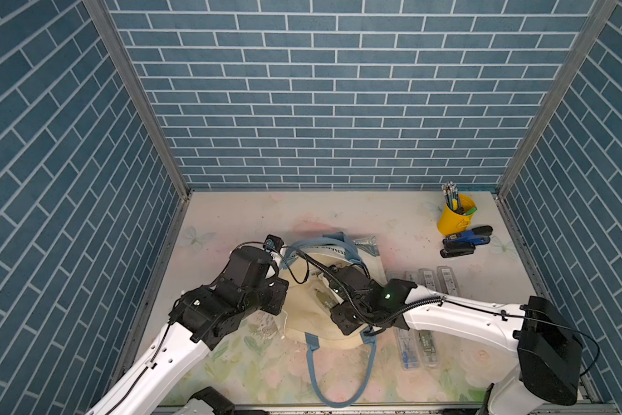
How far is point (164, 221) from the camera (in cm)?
115.3
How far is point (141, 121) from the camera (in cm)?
101.6
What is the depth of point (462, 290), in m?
0.980
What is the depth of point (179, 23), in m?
0.843
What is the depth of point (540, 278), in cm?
107.0
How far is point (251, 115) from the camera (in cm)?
104.4
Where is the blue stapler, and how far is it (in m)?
(481, 234), 1.072 m
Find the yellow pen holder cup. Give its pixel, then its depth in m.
(450, 223), 1.046 m
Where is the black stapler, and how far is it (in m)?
(451, 249), 1.048 m
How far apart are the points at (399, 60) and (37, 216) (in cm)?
90.7
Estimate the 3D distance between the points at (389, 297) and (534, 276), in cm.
72.9
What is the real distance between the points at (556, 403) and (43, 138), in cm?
99.5
